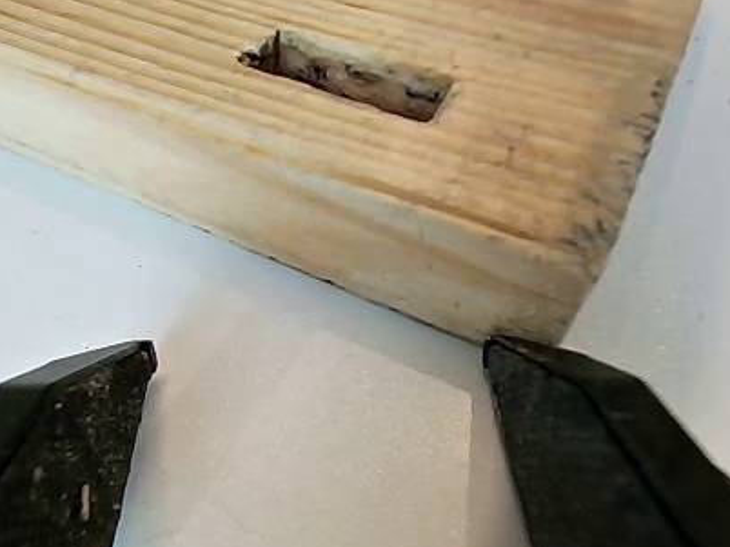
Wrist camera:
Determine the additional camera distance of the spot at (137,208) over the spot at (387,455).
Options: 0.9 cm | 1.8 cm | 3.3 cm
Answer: 3.3 cm
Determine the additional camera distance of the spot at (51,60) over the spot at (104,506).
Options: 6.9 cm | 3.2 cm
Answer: 3.2 cm
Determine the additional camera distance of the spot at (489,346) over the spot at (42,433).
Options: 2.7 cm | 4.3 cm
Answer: 4.3 cm
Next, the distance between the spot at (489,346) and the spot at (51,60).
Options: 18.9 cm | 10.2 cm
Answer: 10.2 cm
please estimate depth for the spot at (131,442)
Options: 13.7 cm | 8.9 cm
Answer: 8.9 cm
